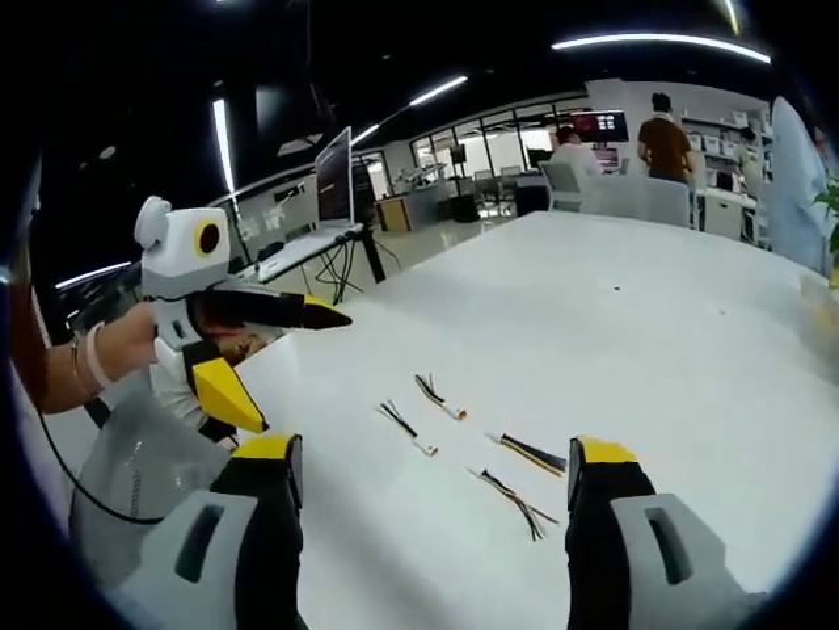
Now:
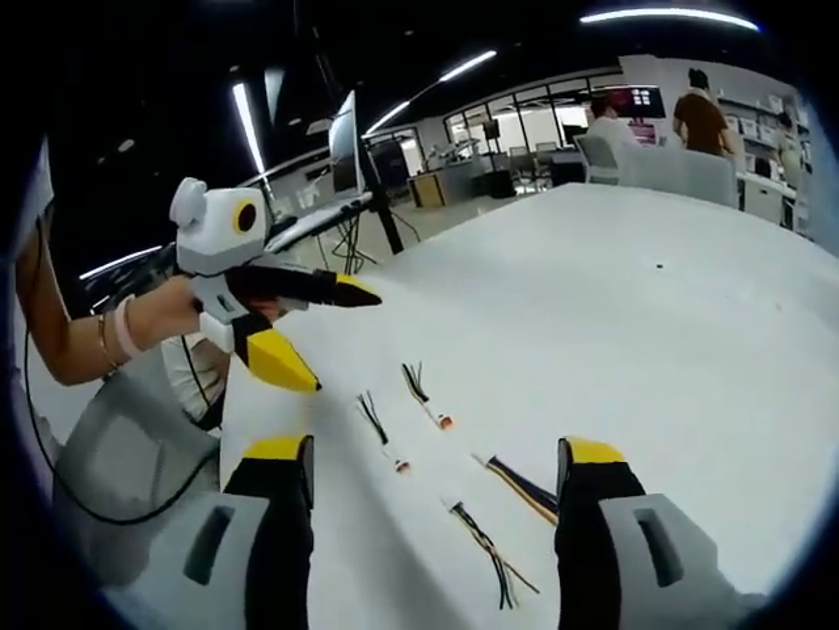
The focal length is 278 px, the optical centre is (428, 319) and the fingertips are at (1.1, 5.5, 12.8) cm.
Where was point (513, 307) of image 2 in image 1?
[499, 326]
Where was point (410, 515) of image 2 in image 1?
[446, 484]
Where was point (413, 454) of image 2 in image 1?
[440, 441]
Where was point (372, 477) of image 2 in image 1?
[408, 462]
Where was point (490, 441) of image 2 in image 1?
[501, 424]
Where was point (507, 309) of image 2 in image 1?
[495, 327]
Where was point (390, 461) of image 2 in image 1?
[421, 448]
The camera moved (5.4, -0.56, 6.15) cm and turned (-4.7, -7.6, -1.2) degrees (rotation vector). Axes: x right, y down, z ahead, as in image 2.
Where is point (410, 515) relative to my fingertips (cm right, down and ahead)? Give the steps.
In image 1: (446, 484)
Lens distortion: too large to triangulate
Depth by eye ≈ 15.0 cm
Right of the camera ≈ -1.1 cm
Down from the camera ≈ 13.0 cm
From the fingertips = (right, down, depth) − fingertips = (-1.1, 13.0, 15.0) − (1.1, 5.5, 12.8) = (-2.2, 7.5, 2.2) cm
Between the fingers? no
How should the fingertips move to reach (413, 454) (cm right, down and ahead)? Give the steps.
In image 1: (440, 441)
Lens distortion: small
Without the rotation = (440, 441) rotated by (4.7, 7.6, 1.2) degrees = (474, 417)
Disparity in x = 474 − 413 = 61 px
Pixels from centre = 474 − 428 = 46 px
Depth = (focal length × move right − pixels from centre × move ahead) / disparity = (278 × 5.4 − 46 × 6.15) / 61 = (1501.2 − 282.9) / 61 = 1218.3 / 61 = 20.0 cm
Right of the camera ≈ -1.2 cm
Down from the camera ≈ 10.7 cm
From the fingertips = (right, down, depth) − fingertips = (-1.2, 10.7, 20.0) − (1.1, 5.5, 12.8) = (-2.3, 5.2, 7.2) cm
Between the fingers? no
